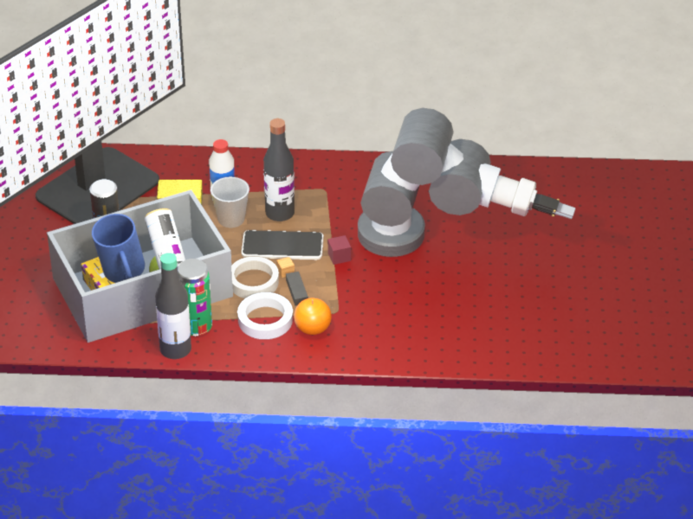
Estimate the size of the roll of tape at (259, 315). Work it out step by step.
Real span ≈ 10.3 cm
Edge pixels: (238, 315), (292, 315)
Span in the image = 292 - 238 = 54 px
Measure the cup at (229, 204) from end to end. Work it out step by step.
Real span ≈ 10.1 cm
Edge pixels: (229, 177), (229, 227)
Span in the image = 227 - 177 = 50 px
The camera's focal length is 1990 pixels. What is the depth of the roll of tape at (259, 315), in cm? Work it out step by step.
Distance = focal length · real span / span in the image = 1990 · 10.3 / 54 = 379.6 cm
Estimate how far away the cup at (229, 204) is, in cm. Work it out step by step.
Distance = focal length · real span / span in the image = 1990 · 10.1 / 50 = 402.0 cm
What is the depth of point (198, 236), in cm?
394.9
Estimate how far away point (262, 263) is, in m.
3.919
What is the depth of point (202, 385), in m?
4.863
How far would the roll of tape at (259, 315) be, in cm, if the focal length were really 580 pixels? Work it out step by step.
Distance = focal length · real span / span in the image = 580 · 10.3 / 54 = 110.6 cm
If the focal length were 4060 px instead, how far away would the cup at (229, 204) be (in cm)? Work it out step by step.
Distance = focal length · real span / span in the image = 4060 · 10.1 / 50 = 820.1 cm
